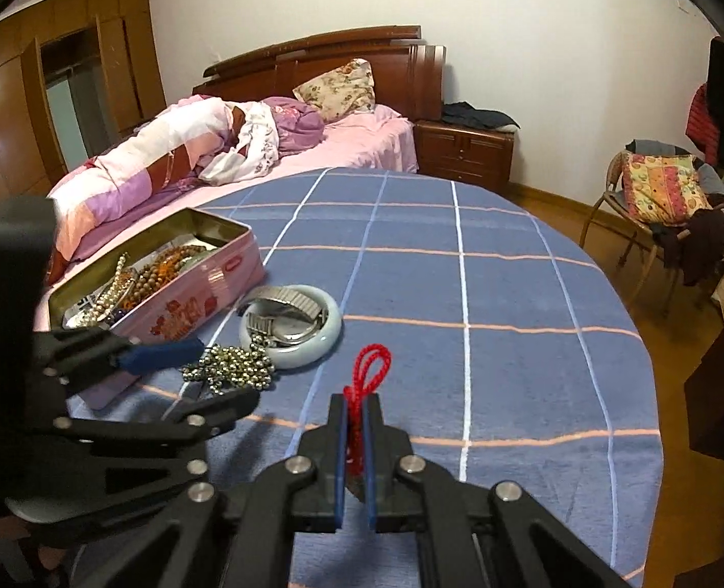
### More than 9 inches between the camera and the point at column 475, row 455?
no

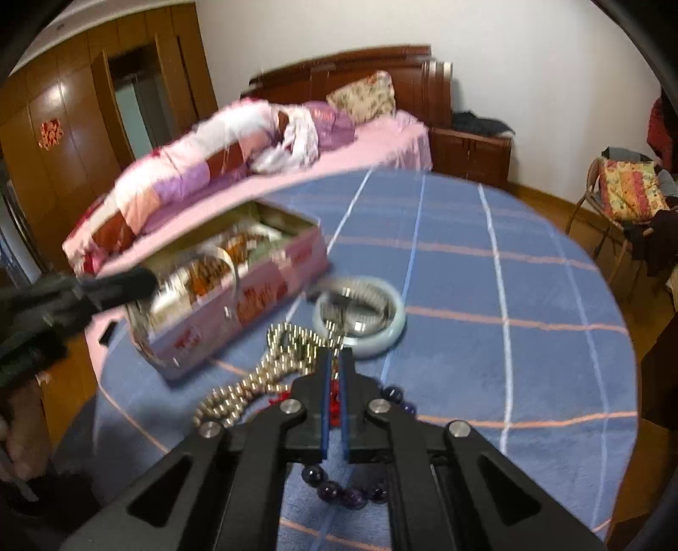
### More than 13 inches between the camera and the point at column 370, row 279?
no

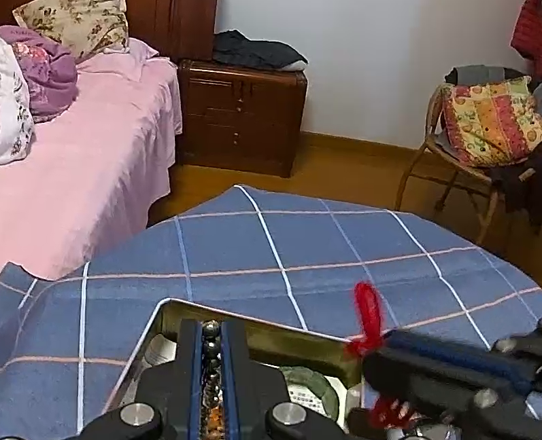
### More than 27 inches between the camera and the point at column 330, row 267?
no

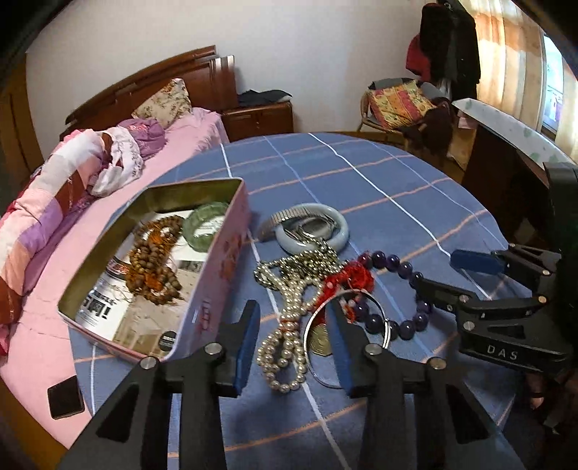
### More than 5 inches between the camera and the point at column 235, row 184?
yes

